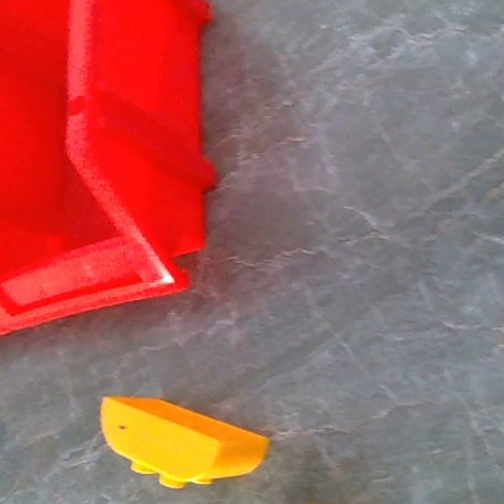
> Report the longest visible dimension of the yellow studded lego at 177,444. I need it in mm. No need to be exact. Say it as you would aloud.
sixty-two millimetres
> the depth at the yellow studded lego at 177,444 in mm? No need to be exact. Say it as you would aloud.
two hundred two millimetres
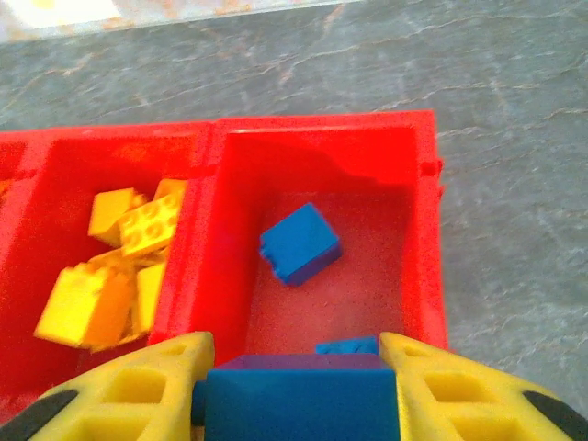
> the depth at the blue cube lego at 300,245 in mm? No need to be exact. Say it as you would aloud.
two hundred fifteen millimetres
